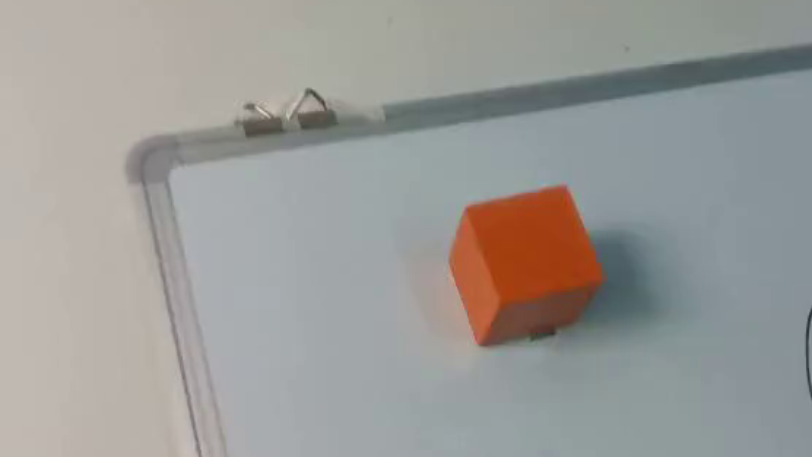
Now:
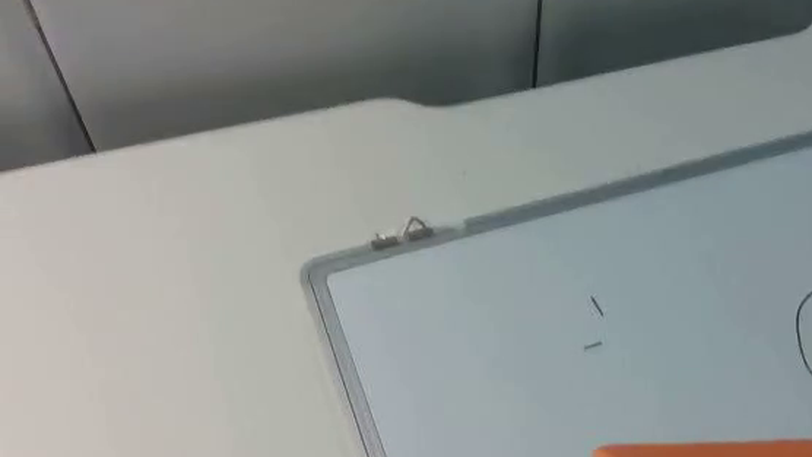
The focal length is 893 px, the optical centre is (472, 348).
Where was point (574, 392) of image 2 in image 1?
[510, 405]
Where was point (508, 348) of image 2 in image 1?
[427, 325]
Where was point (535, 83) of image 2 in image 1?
out of view
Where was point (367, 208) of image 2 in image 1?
[240, 59]
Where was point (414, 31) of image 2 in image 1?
out of view
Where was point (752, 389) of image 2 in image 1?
[741, 426]
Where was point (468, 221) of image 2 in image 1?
[388, 109]
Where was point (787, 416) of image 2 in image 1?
out of view
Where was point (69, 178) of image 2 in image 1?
out of view
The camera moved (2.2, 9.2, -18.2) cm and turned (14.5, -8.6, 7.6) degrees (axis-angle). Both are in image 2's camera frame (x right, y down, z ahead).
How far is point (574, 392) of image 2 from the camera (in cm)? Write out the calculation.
Match in image 1: (510, 405)
Lens distortion: small
Corrected for the turn = (510, 405) rotated by (-14.5, 8.6, -7.6) degrees = (675, 629)
Parallax in y = 629 - 392 = 237 px
Pixels from centre = 629 - 348 = 281 px
Depth = (focal length · move down - pixels from centre · move ahead) / parallax = (893 · 9.2 - 281 · (-18.2)) / 237 = (8215.6 - (-5114.2)) / 237 = 13329.8 / 237 = 56.2 cm
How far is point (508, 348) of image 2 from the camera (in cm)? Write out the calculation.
Match in image 1: (427, 325)
Lens distortion: small
Corrected for the turn = (427, 325) rotated by (-14.5, 8.6, -7.6) degrees = (575, 552)
Parallax in y = 552 - 348 = 204 px
Pixels from centre = 552 - 348 = 204 px
Depth = (focal length · move down - pixels from centre · move ahead) / parallax = (893 · 9.2 - 204 · (-18.2)) / 204 = (8215.6 - (-3712.8)) / 204 = 11928.4 / 204 = 58.5 cm
